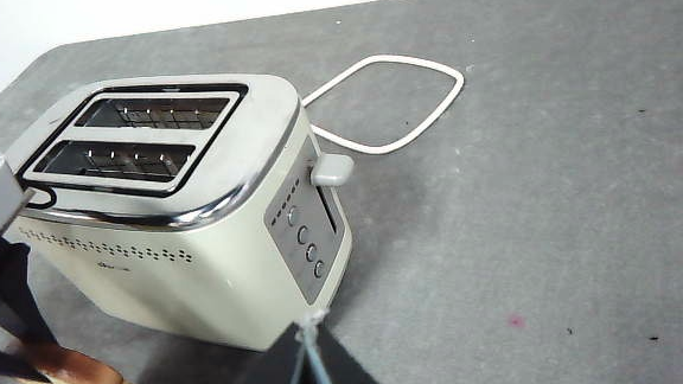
What is the depth gap between the gripper fingertips and the button, along the approach direction only, in cm? Answer in JSON. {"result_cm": 24.4}
Looking at the image, how far left or right of the fingertips is the button, in cm? Answer in JSON. Use signs: + is right. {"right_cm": -0.7}
